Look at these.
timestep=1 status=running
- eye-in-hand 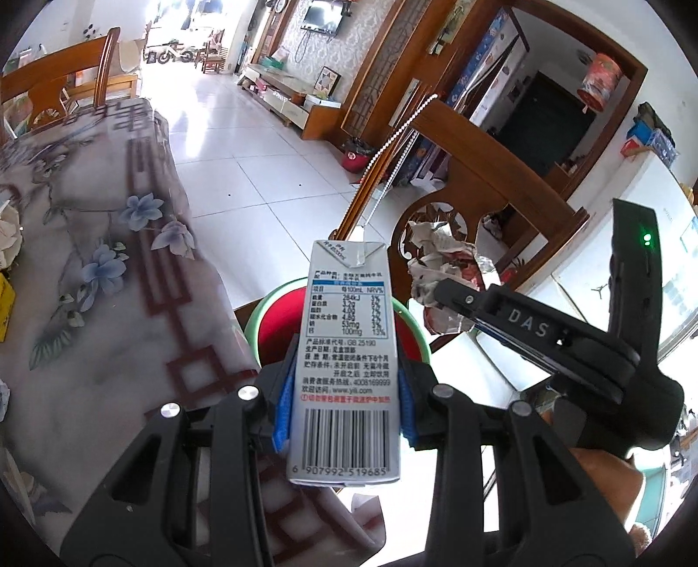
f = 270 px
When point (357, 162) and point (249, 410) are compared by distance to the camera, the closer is point (249, 410).
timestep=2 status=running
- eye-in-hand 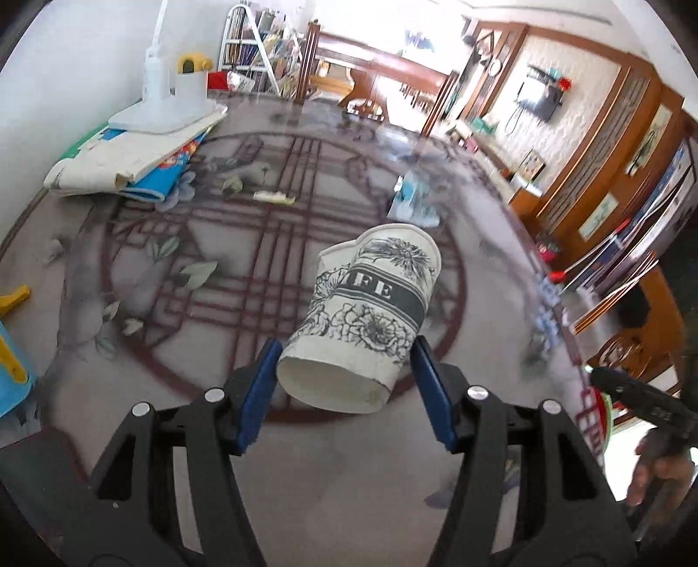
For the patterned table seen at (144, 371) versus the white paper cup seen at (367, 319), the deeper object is the patterned table.
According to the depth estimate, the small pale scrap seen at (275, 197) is 0.30 metres from the camera.
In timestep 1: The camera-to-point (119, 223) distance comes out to 0.21 metres.
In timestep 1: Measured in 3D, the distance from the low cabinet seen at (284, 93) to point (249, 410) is 3.05 metres.
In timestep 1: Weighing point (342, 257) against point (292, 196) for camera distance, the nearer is point (342, 257).
